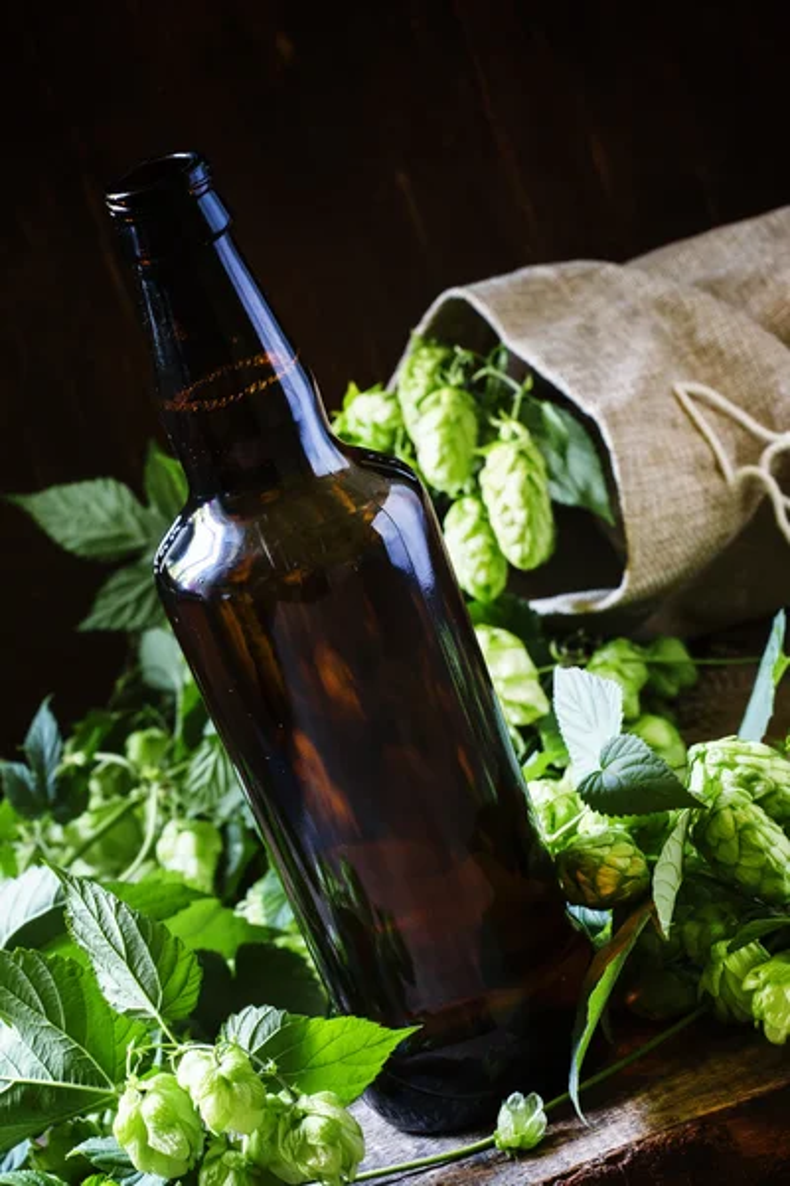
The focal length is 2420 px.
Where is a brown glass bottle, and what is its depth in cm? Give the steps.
Pixel: (346, 684)
Opposite edges: (149, 163), (496, 1103)
Span in pixels = sqrt((496 - 149)**2 + (1103 - 163)**2) = 1002 px
Real span ~ 23.2 cm
Distance from the camera = focal length * real span / span in pixels = 2420 * 23.2 / 1002 = 56.0 cm
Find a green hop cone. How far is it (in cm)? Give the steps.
Pixel: (518, 499)
Opposite edges: (506, 422), (530, 570)
Span in pixels = sqrt((530 - 506)**2 + (570 - 422)**2) = 150 px
Real span ~ 4.8 cm
Distance from the camera = focal length * real span / span in pixels = 2420 * 4.8 / 150 = 77.4 cm
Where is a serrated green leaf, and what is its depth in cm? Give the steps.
Pixel: (601, 991)
Opposite edges: (573, 1105), (644, 902)
Span in pixels = sqrt((644 - 573)**2 + (1105 - 902)**2) = 215 px
Real span ~ 5.1 cm
Distance from the camera = focal length * real span / span in pixels = 2420 * 5.1 / 215 = 57.4 cm
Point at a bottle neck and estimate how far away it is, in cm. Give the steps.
Pixel: (230, 376)
Opposite edges: (174, 252), (279, 485)
Span in pixels = sqrt((279 - 174)**2 + (485 - 252)**2) = 256 px
Real span ~ 5.8 cm
Distance from the camera = focal length * real span / span in pixels = 2420 * 5.8 / 256 = 54.8 cm
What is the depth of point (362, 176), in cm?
103.7
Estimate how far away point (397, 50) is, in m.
1.018
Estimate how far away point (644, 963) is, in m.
0.603
